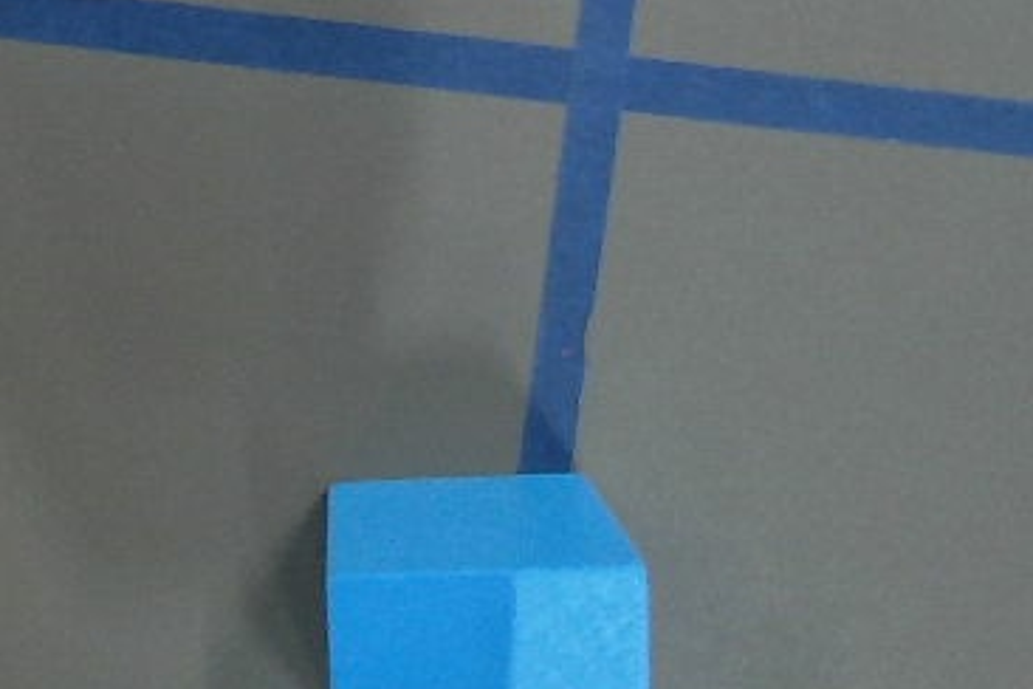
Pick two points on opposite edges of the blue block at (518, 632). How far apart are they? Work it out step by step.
True size ≈ 4.6 cm
Opposite edges: (331, 632), (647, 632)
Apparent size = 647 − 331 = 316 px
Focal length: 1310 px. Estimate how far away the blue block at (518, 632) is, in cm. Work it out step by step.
Depth = focal length × true size ÷ apparent size = 1310 × 4.6 ÷ 316 = 19.1 cm
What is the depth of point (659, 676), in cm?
25.0
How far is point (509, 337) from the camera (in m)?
0.241
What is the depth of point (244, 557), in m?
0.244
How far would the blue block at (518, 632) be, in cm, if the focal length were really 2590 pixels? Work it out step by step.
Depth = focal length × true size ÷ apparent size = 2590 × 4.6 ÷ 316 = 37.7 cm
